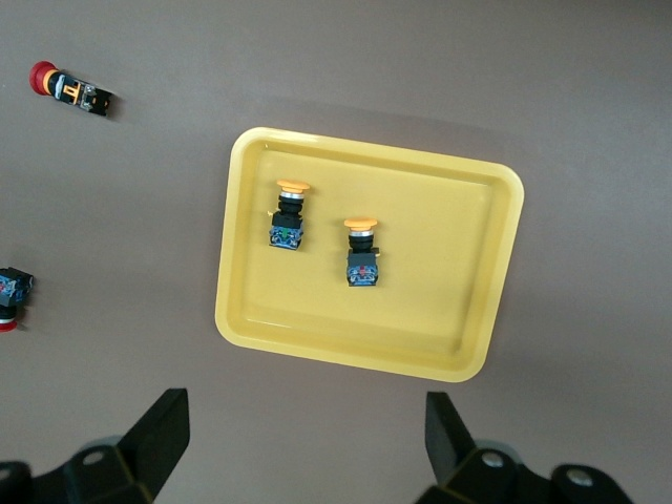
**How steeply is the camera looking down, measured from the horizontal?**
79°.

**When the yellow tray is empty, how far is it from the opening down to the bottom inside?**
2.7 centimetres.

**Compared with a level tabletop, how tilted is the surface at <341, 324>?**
1°.

